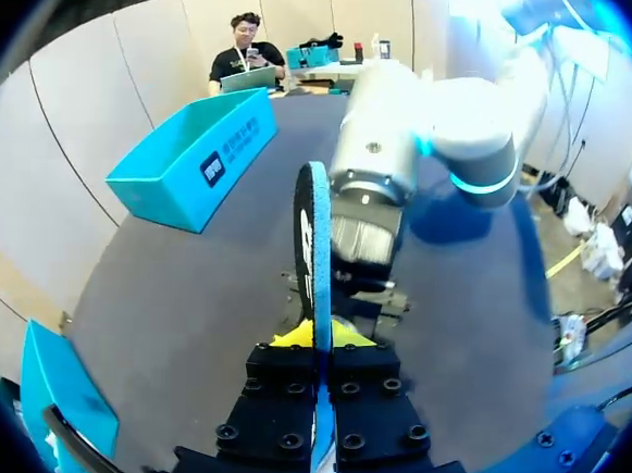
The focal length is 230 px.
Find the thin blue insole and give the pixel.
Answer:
(313, 240)

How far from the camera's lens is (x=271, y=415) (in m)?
0.055

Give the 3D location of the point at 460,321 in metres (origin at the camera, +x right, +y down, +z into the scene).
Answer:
(0.191, 0.114, 0.247)

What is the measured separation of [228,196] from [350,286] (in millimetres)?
354

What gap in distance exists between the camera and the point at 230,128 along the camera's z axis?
0.409 meters

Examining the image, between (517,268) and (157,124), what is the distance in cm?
234.0

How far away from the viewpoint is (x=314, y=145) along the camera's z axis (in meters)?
0.523

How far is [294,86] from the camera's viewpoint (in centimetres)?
151.8

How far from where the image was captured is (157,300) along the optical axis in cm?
32.2

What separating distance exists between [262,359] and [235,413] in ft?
0.088

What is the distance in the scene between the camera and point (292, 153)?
512 mm

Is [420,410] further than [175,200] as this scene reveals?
No

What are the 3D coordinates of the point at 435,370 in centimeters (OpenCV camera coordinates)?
(14.4, 16.4, 21.8)

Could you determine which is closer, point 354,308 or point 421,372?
point 421,372

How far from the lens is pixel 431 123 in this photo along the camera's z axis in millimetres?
191

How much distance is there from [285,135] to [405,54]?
161.1cm

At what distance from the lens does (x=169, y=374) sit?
24.4cm

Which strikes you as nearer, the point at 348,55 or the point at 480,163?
the point at 480,163
